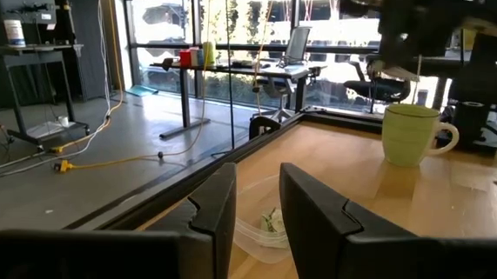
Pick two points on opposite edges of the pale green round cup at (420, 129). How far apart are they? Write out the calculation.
Actual span ≈ 10.2 cm
Edge pixels: (420, 106), (420, 161)
Span in pixels = 161 - 106 = 55 px
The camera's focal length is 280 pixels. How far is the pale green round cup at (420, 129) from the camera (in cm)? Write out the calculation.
Distance from the camera = focal length × actual span / span in pixels = 280 × 10.2 / 55 = 51.9 cm
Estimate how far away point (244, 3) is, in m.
3.497
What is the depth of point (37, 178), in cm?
212.1
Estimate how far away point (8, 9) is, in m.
2.337
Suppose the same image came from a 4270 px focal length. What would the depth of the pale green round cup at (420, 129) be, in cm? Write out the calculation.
Distance from the camera = focal length × actual span / span in pixels = 4270 × 10.2 / 55 = 791.9 cm
